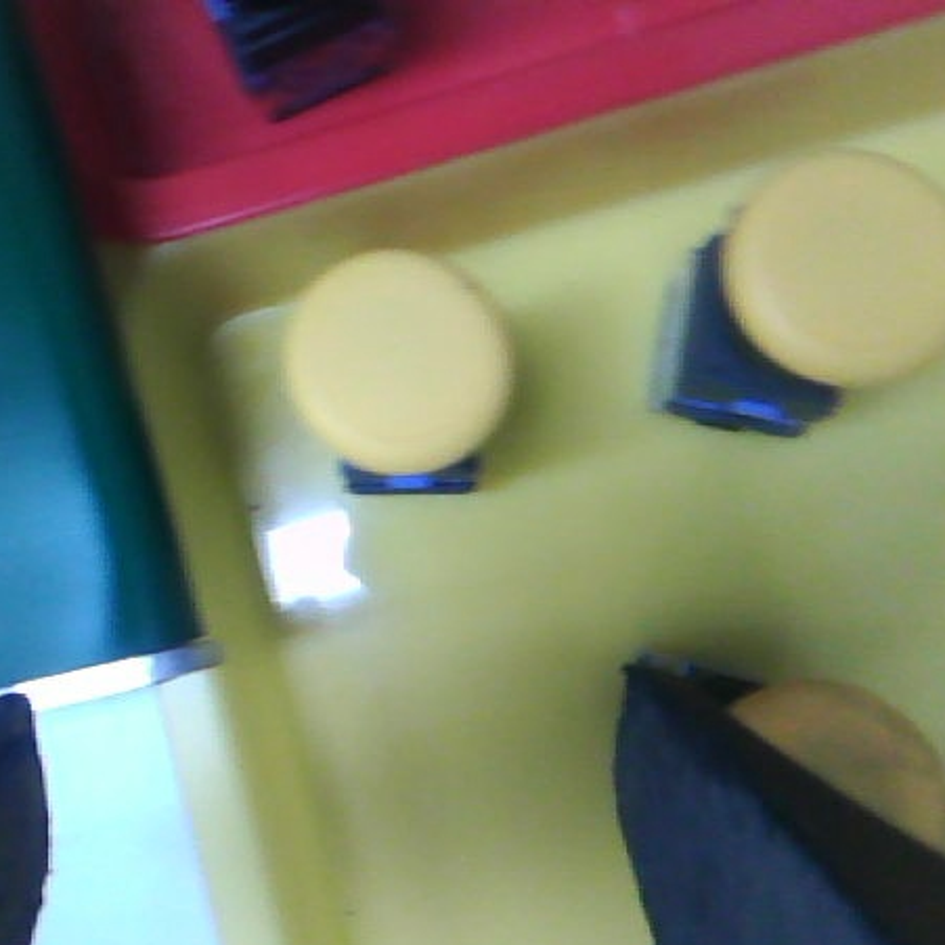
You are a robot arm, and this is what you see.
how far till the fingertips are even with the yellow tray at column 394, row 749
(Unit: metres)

0.106 metres

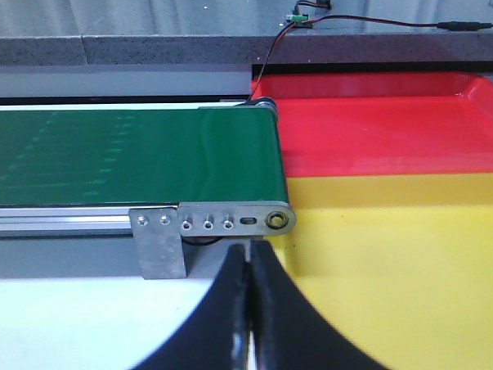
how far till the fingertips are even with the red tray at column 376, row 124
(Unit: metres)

0.402 metres

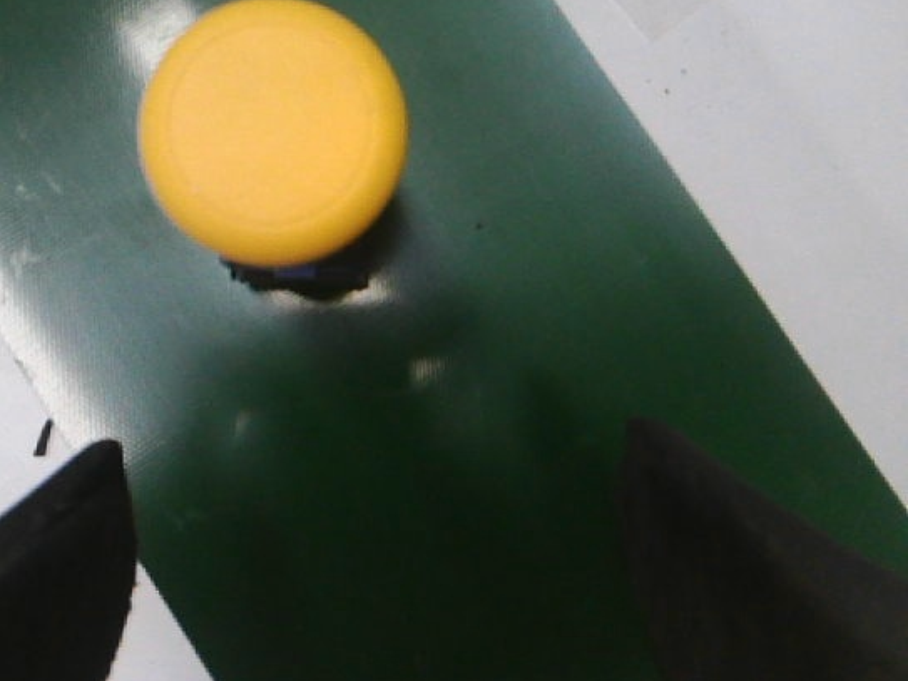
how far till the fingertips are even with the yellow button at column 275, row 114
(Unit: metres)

0.010 metres

